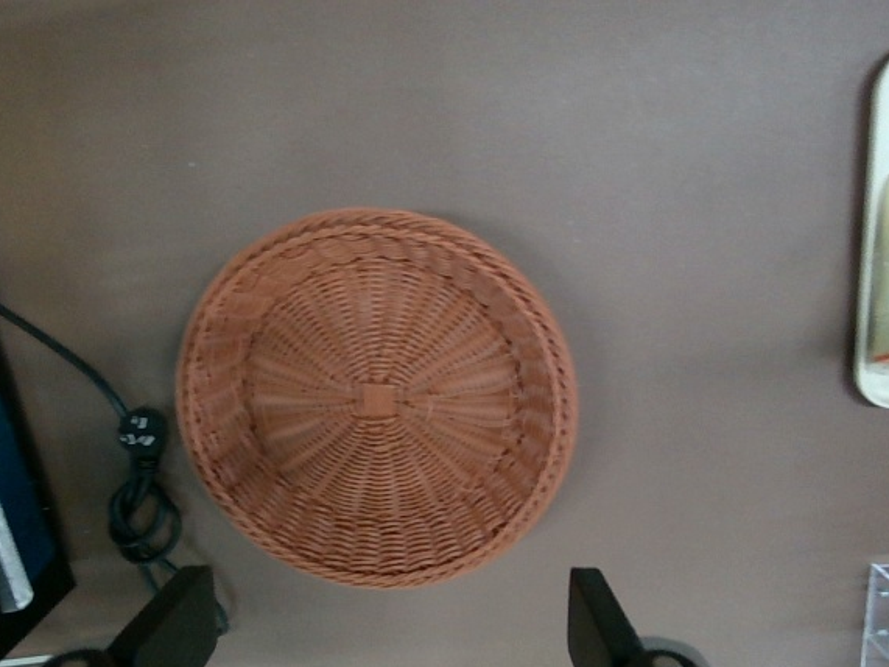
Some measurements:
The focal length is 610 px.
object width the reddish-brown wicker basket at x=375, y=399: 29 centimeters.
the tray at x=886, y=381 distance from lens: 47 centimeters.
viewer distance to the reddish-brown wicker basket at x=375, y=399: 47 centimeters.
